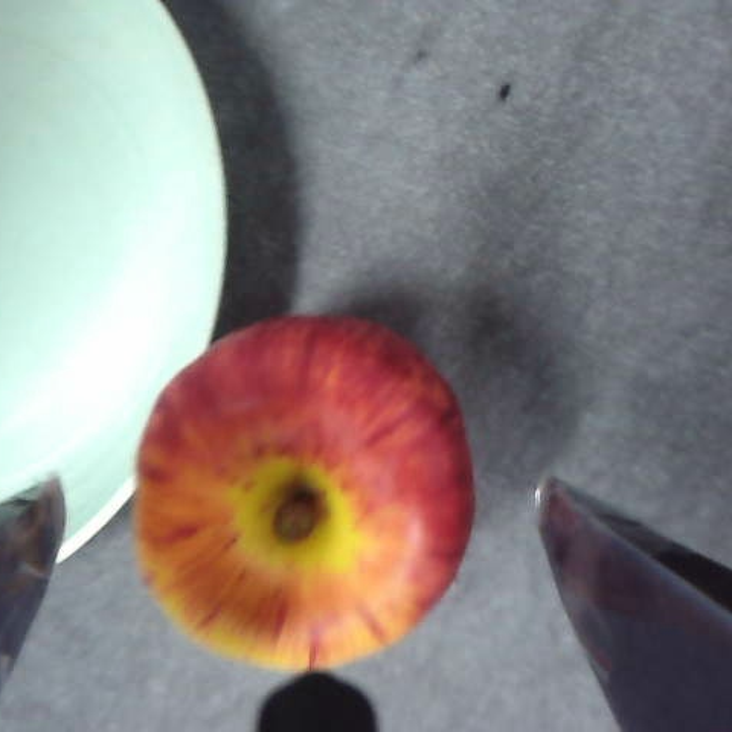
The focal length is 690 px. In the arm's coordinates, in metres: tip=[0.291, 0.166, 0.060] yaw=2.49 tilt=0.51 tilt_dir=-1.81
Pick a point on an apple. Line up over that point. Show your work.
Apple: at (305, 491)
Spot straight below the gripper: (306, 496)
Offset right in the picture ≈ 0.002 m
Offset up in the picture ≈ 0.002 m
Picture right, in the arm's axes = (cos(yaw), sin(yaw)) = (cos(2.49), sin(2.49)) = (-0.795, 0.606)
Picture up, in the arm's axes = (-sin(yaw), cos(yaw)) = (-0.606, -0.795)
Move = offset right × picture right + offset up × picture up = 0.002 × (-0.795, 0.606) + 0.002 × (-0.606, -0.795) = (-0.003, 0.000) m
Target = tip + move = (0.291, 0.166) + (-0.003, 0.000) = (0.288, 0.166) m
Length of the move = √((-0.003)² + 0.000²) = 0.003 m
Lined up before the move (within 0.02 m)? 0.003 < 0.02, so yes
